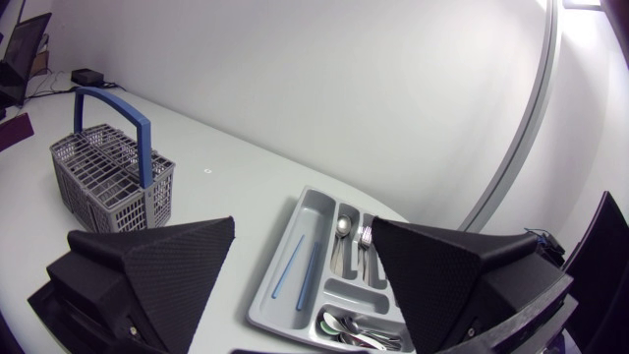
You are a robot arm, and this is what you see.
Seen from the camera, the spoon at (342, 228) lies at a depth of 505 millimeters.
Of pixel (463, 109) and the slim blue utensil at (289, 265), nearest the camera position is the slim blue utensil at (289, 265).
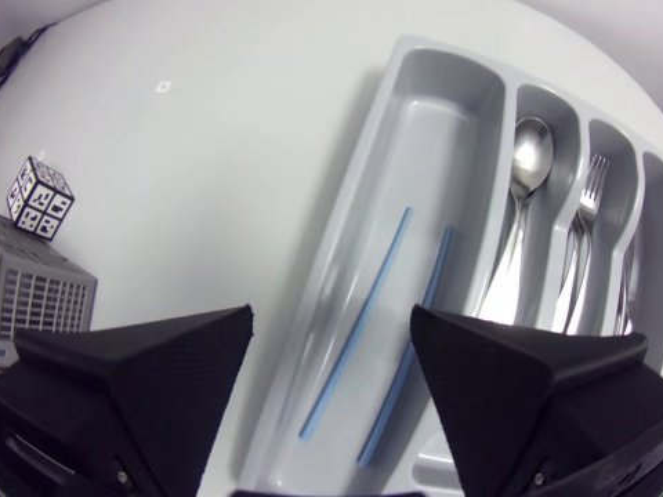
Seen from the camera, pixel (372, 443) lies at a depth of 181 millimeters.
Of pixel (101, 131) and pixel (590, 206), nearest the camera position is pixel (590, 206).
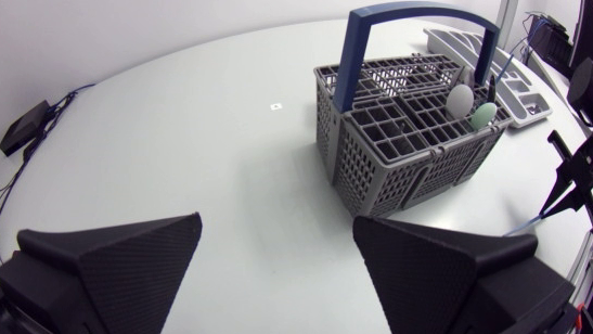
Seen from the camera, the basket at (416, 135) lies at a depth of 193 millimeters.
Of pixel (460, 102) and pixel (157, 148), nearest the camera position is pixel (460, 102).
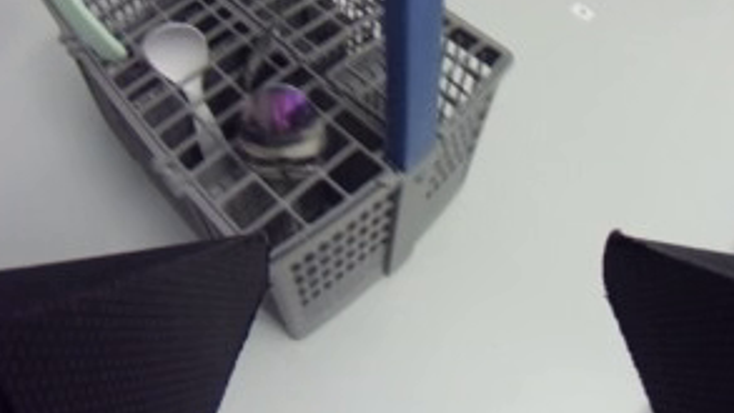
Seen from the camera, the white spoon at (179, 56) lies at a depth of 222 millimeters.
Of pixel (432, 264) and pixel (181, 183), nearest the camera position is pixel (181, 183).
